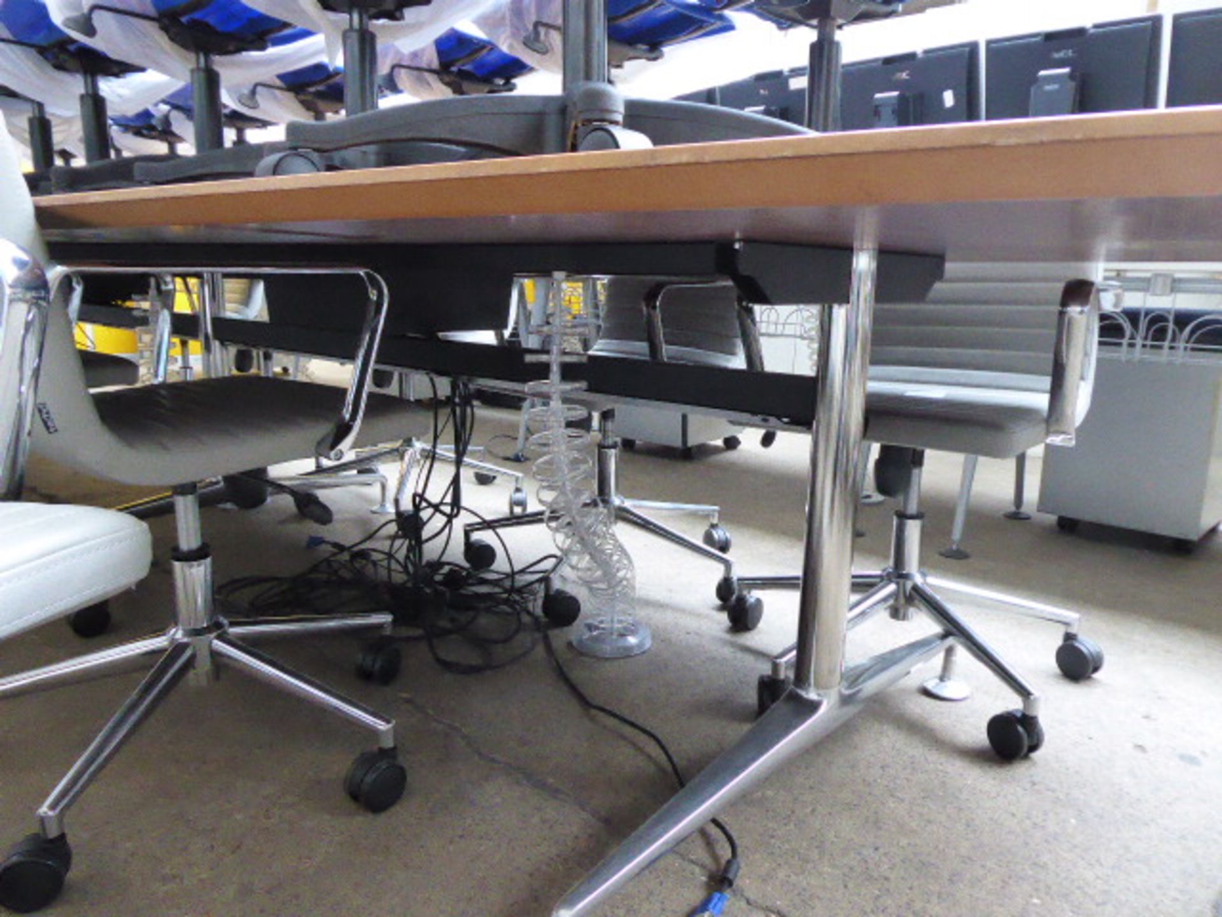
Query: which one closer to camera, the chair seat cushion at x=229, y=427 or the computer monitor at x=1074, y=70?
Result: The chair seat cushion.
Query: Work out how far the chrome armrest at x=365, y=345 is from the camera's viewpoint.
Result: 1.33 metres.
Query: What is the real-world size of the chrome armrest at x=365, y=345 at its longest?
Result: 0.43 metres.
